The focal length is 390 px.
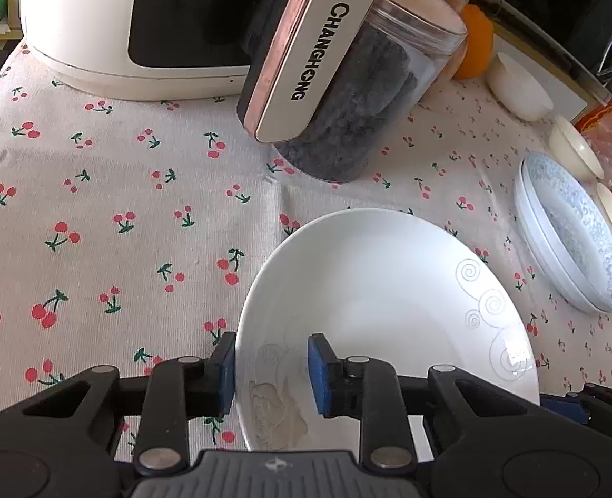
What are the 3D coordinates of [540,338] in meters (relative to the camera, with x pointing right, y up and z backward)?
(0.178, -0.066, -0.252)

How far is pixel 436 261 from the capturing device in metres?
0.21

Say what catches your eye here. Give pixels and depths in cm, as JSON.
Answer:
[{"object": "blue plates", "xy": [579, 242], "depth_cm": 35.7}, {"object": "white plate", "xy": [384, 295], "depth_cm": 20.4}, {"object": "dark-filled jar", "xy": [363, 105], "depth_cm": 19.1}]

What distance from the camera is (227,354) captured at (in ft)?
0.38

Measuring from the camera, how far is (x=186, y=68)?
0.638 ft

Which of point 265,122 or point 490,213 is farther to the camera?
point 490,213

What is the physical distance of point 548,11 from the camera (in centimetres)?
38.4

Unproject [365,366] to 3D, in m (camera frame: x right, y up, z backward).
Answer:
(0.016, -0.032, -0.102)

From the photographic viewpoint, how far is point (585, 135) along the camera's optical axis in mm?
739

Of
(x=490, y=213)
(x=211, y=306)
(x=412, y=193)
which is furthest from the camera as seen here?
(x=490, y=213)

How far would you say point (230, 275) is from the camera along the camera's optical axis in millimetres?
180

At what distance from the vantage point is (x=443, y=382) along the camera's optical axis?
8.9 cm

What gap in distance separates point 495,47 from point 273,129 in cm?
49.6

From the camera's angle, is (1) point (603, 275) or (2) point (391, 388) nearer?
(2) point (391, 388)

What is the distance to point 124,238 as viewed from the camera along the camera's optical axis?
0.17 metres

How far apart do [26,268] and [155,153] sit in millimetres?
93

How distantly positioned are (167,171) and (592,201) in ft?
1.42

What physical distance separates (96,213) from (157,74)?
86 mm
